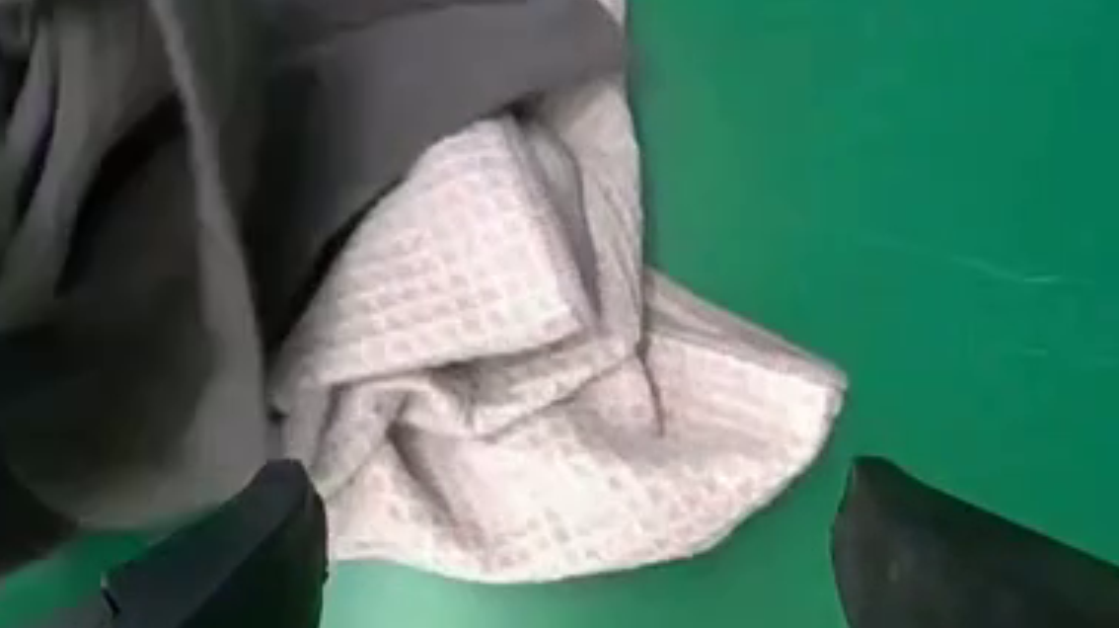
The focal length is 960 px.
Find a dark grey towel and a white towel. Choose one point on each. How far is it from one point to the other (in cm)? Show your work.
Dark grey towel: pixel (253, 69), depth ≈ 26.2 cm
White towel: pixel (549, 425), depth ≈ 29.1 cm
Difference in the image plane ≈ 13.0 cm
Depth difference = 29.1 - 26.2 = 2.9 cm
Distance = √(difference in the image plane² + depth difference²) = √(13.0² + 2.9²) = 13.3 cm
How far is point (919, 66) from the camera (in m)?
0.320
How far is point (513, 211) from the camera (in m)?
0.259
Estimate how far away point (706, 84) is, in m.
0.330
